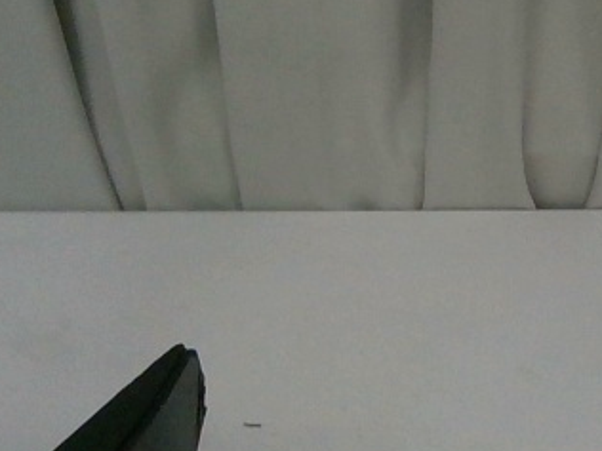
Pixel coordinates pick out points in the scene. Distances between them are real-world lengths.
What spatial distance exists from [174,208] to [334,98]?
16.7cm

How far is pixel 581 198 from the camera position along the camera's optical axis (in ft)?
1.853

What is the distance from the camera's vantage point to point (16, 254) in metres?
0.586

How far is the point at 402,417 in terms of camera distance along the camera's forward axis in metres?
0.418

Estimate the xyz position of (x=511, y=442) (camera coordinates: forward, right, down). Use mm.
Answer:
(396, 111, 115)

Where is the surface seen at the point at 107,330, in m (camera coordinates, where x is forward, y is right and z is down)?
(0.507, -0.120, 0.065)

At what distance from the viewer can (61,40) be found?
538 mm

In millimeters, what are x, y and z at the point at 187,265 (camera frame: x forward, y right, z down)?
(555, -78, 27)

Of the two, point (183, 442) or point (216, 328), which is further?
point (216, 328)

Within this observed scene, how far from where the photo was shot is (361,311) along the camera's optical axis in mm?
496

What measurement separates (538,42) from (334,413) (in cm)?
27.5

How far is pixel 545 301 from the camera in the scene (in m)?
0.484

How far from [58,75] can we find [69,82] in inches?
0.44

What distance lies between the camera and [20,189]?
620mm

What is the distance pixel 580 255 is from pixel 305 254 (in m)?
0.196

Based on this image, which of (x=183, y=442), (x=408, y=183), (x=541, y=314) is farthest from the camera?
(x=408, y=183)

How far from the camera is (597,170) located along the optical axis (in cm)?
53.9

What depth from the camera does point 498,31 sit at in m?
0.469

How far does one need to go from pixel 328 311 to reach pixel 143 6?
23.4 centimetres

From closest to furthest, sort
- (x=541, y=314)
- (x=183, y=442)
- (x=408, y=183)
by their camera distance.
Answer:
(x=183, y=442), (x=541, y=314), (x=408, y=183)

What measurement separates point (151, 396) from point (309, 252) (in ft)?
1.524

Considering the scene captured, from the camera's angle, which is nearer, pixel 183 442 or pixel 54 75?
pixel 183 442
